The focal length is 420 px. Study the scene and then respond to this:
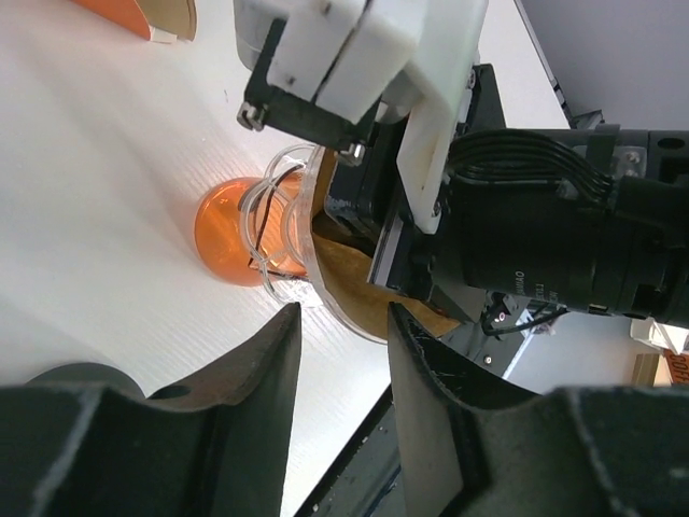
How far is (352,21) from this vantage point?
0.064 meters

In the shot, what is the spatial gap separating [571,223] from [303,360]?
0.304 metres

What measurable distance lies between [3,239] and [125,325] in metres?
0.093

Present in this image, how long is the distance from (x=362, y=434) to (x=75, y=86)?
383 millimetres

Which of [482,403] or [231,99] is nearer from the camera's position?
[482,403]

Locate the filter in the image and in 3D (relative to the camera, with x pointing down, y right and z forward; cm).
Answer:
(361, 291), at (1.3, 0.6, 18.4)

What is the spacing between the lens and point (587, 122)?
65.6cm

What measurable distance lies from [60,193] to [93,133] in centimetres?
4.8

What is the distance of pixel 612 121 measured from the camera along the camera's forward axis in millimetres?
655

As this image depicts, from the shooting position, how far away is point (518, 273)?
0.135m

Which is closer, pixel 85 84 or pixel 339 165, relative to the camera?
pixel 339 165

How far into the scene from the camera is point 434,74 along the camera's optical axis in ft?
0.249

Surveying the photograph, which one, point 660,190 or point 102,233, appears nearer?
point 660,190

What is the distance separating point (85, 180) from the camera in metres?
0.292

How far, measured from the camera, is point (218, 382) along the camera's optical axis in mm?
80

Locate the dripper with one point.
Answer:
[282,214]

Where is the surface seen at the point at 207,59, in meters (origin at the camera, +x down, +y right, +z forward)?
(-0.162, -0.113, 0.335)

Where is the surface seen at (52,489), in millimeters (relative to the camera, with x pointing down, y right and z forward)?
(17, -21, 30)

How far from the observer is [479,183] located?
127 mm
